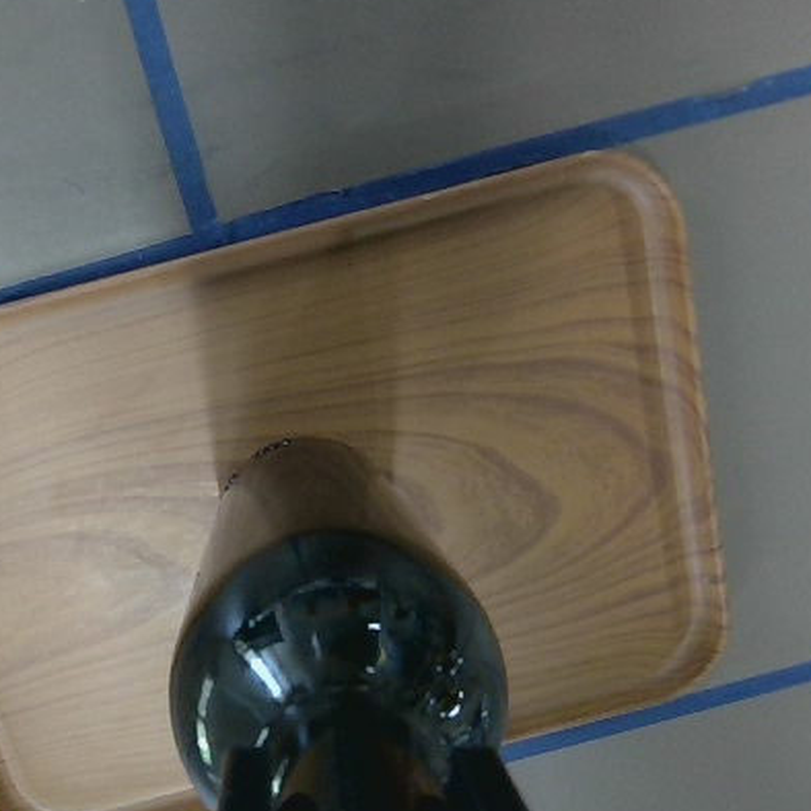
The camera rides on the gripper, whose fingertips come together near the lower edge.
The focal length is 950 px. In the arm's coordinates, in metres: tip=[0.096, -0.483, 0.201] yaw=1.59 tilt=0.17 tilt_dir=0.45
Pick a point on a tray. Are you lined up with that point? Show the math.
Tray: at (490, 334)
Going straight down, the gripper lands at: (282, 470)
Gap right in the picture ≈ 0.078 m
Gap up in the picture ≈ 0.050 m
Picture right, in the arm's axes = (cos(yaw), sin(yaw)) = (cos(1.59), sin(1.59)) = (-0.019, 1.000)
Picture up, in the arm's axes = (-sin(yaw), cos(yaw)) = (-1.000, -0.019)
Move = gap right · picture right + gap up · picture up = 0.078 · (-0.019, 1.000) + 0.050 · (-1.000, -0.019) = (-0.051, 0.077) m
Goal = tip + move = (0.096, -0.483) + (-0.051, 0.077) = (0.045, -0.406) m
Length of the move = √((-0.051)² + 0.077²) = 0.092 m
Lined up (within 0.02 m)? 0.092 ≥ 0.02, so no
